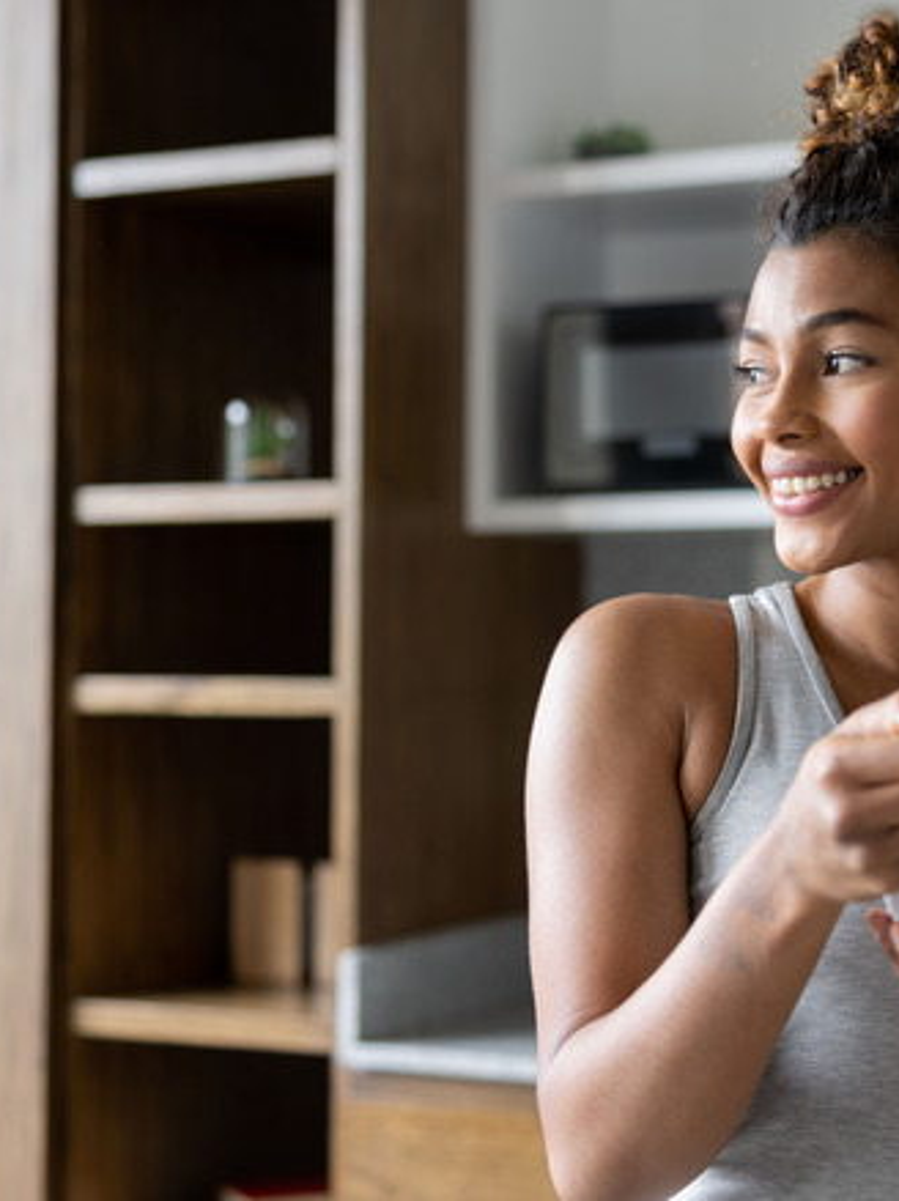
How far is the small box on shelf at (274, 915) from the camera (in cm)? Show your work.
Opposite edges: (280, 856), (280, 990)
Real size ≈ 15.7 cm
Size in pixels = 990 - 856 = 134 px
Focal length ≈ 2100 px
Distance = focal length * real size / size in pixels = 2100 * 15.7 / 134 = 246.0 cm
